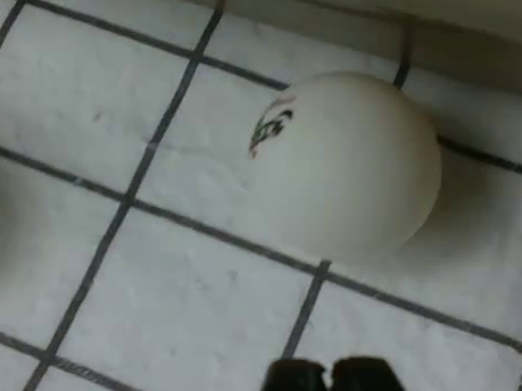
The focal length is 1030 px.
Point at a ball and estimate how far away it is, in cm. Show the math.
Pixel: (341, 147)
Edges: (250, 166), (440, 166)
Span in the image = 440 - 250 = 190 px
Physical span ≈ 3.8 cm
Distance from the camera = focal length · physical span / span in the image = 1030 · 3.8 / 190 = 20.6 cm
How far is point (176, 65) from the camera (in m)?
0.25
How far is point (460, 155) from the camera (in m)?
0.23
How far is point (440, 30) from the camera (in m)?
0.21
